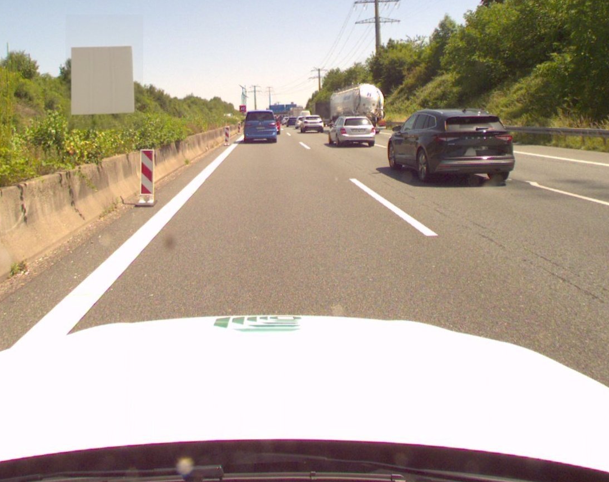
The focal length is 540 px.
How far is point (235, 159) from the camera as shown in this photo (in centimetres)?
1879

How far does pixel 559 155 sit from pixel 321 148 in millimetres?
9476

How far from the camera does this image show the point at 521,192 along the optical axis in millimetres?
10623

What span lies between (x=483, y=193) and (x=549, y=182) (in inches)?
100

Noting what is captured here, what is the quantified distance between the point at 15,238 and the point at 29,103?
2391 inches

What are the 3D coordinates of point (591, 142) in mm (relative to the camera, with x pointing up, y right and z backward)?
(3914, 11088, -21988)

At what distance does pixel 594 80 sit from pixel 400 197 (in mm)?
20174

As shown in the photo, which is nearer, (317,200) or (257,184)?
(317,200)

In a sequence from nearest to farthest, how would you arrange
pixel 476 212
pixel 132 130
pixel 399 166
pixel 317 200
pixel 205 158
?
pixel 476 212 < pixel 317 200 < pixel 132 130 < pixel 399 166 < pixel 205 158

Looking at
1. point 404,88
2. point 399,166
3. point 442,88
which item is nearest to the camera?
point 399,166

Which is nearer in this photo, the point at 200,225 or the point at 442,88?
the point at 200,225

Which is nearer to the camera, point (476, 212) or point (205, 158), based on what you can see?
point (476, 212)

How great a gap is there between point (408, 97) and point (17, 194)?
66.4 meters

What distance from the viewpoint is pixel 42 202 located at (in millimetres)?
6194

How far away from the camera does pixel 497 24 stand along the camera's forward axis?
137ft

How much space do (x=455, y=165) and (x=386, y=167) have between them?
4377 millimetres

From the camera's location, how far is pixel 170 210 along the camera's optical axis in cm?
875

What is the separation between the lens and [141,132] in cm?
1182

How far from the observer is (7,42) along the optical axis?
644cm

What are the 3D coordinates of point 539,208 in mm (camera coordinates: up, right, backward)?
(558, 3563, -8807)

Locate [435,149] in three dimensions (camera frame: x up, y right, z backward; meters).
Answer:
(1.91, 2.67, -11.39)

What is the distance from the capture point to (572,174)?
1329cm

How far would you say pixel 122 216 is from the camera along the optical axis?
829 cm
